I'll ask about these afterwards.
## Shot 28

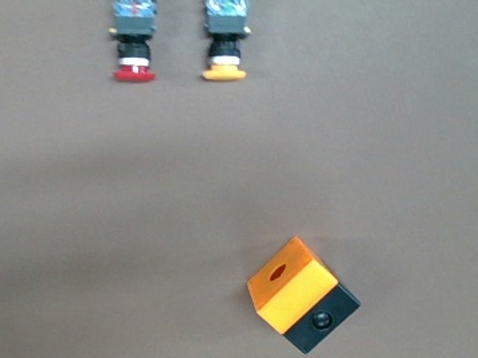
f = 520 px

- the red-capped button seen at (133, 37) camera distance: 46 cm.
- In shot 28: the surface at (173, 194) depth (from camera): 52 cm.
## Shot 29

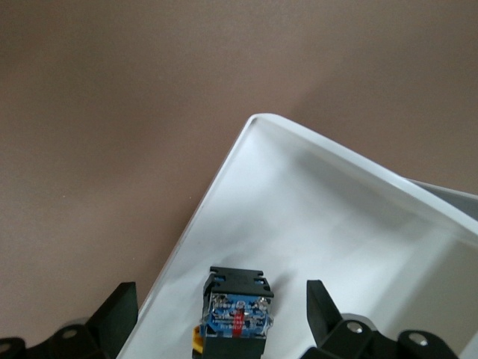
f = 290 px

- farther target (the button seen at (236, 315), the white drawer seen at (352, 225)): The white drawer.
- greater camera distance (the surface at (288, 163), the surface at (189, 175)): The surface at (189, 175).
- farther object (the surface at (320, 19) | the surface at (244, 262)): The surface at (320, 19).
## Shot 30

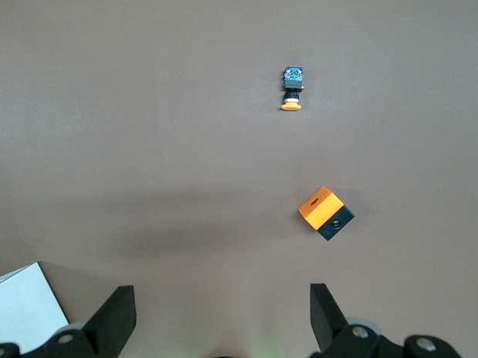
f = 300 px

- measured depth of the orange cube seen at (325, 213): 56 cm.
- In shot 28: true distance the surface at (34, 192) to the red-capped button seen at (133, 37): 18 cm.
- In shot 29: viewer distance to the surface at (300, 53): 30 cm.
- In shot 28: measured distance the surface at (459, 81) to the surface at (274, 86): 17 cm.
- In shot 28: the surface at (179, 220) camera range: 52 cm.
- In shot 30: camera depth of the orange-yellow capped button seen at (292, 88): 57 cm.
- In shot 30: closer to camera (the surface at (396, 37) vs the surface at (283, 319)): The surface at (396, 37).
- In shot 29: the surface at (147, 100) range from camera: 29 cm.
